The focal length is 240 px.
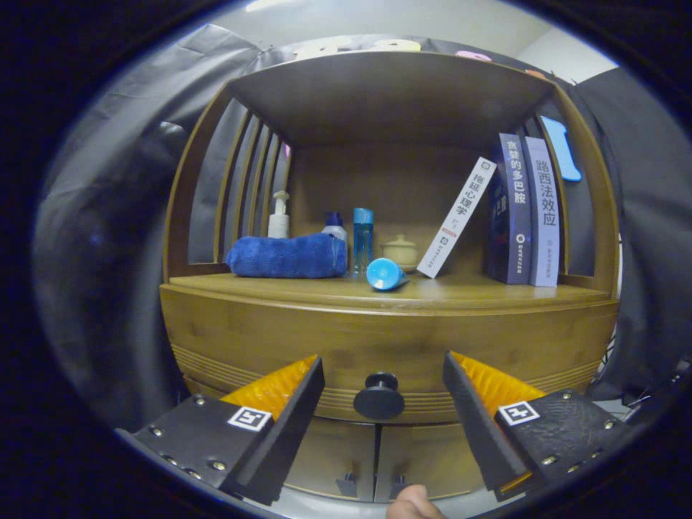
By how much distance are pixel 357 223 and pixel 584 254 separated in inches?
31.65

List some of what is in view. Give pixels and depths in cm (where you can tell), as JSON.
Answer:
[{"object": "round dark knob", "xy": [378, 395]}, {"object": "pump bottle", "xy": [279, 216], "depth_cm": 51.9}, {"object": "tall blue bottle", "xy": [362, 239], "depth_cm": 49.7}, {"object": "small lidded jar", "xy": [400, 252], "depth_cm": 45.8}, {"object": "countertop", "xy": [478, 291]}, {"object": "rolled blue towel", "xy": [286, 256], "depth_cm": 33.4}]

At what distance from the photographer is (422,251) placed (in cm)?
56.2

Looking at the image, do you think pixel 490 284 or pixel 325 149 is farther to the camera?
pixel 325 149

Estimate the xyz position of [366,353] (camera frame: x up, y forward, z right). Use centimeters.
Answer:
(-9.0, 18.2, 1.5)

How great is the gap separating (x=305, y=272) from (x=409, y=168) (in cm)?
42.9

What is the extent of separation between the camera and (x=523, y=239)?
0.276 m

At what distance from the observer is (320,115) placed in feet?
1.445

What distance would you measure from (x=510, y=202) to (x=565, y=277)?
0.161 metres

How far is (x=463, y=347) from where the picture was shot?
0.547 feet

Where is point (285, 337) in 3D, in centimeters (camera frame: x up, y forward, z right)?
(-7.9, 19.7, -5.6)

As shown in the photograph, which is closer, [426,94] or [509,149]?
[509,149]

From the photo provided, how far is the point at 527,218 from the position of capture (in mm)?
271

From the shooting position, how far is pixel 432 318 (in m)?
0.173

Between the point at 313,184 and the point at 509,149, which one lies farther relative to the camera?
the point at 313,184

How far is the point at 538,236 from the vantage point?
0.810 ft

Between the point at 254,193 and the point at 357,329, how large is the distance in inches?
16.41

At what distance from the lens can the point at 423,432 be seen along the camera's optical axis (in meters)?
0.162
